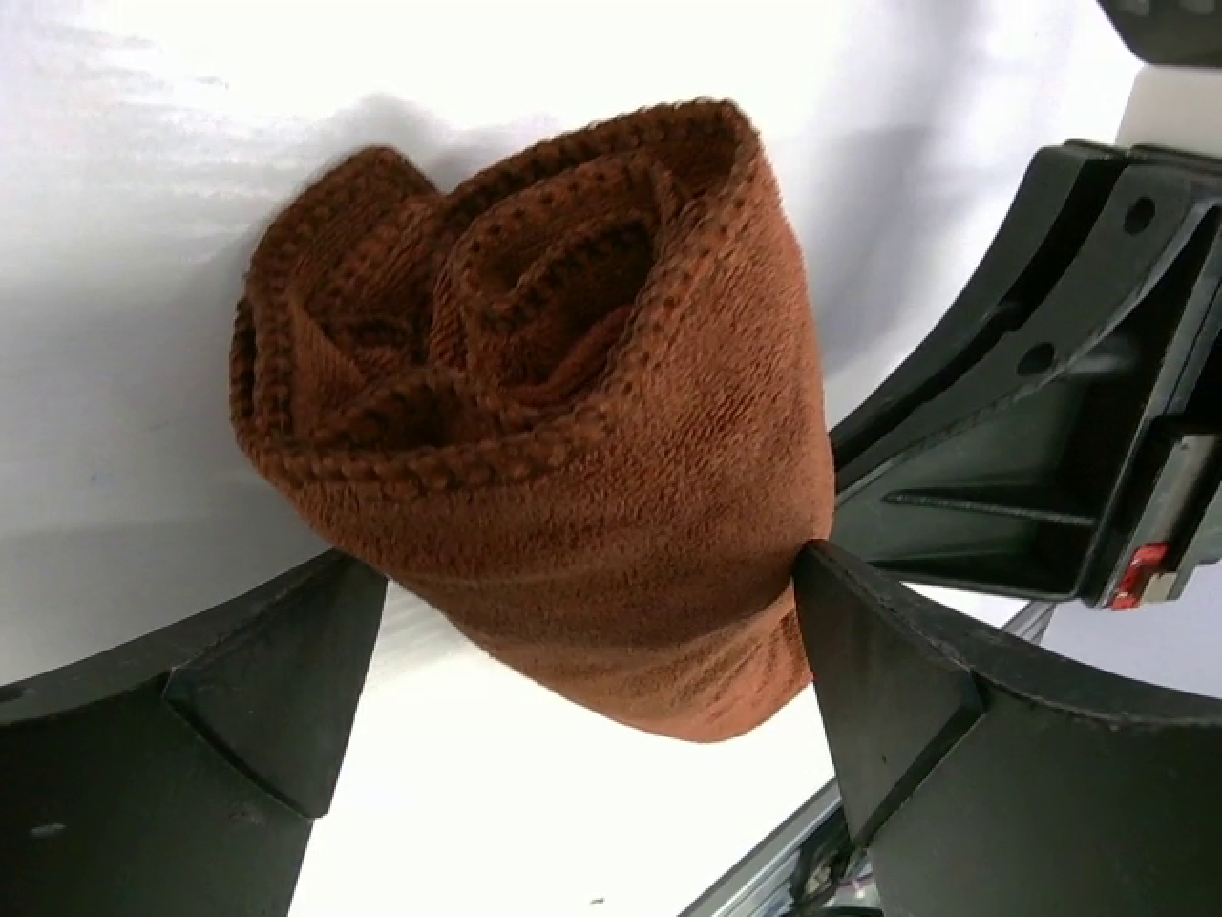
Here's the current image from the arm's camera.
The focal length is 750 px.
What's the minimum gripper opening that fits around the brown towel near <472, 415>, in centimeters? Tell me briefly.
8.3 centimetres, roughly.

I want to know how far the brown towel near <472, 415> is from the camera. Use centimeters. Tell me briefly.
Its depth is about 9.5 centimetres.

